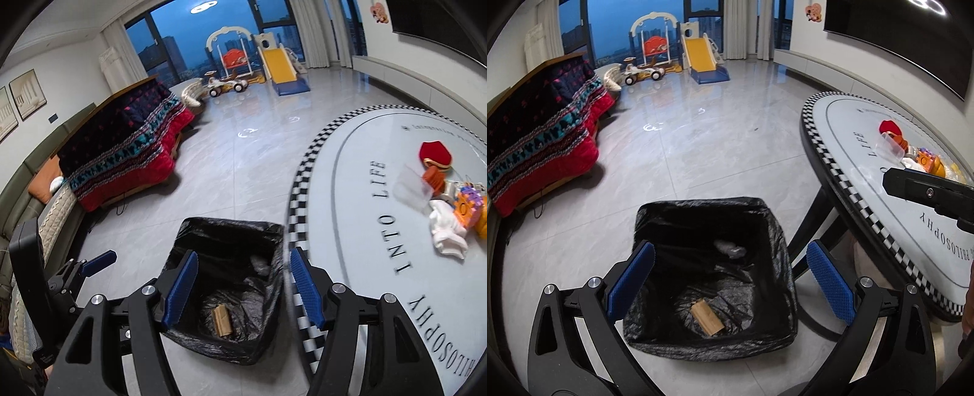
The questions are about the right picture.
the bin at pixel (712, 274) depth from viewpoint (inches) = 20.2
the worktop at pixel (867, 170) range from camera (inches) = 9.4
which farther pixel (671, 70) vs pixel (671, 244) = pixel (671, 70)
